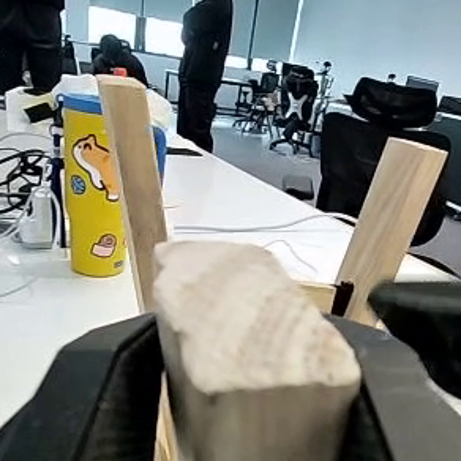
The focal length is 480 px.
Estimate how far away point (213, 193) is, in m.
1.078
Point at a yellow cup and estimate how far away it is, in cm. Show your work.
Pixel: (92, 190)
Edge pixels: (85, 95), (99, 276)
Size in the image = sqrt((99 - 85)^2 + (276 - 95)^2) = 182 px
Real size: about 21.2 cm
Depth = focal length * real size / size in the image = 480 * 21.2 / 182 = 55.9 cm
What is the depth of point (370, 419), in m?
0.063
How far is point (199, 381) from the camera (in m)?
0.065
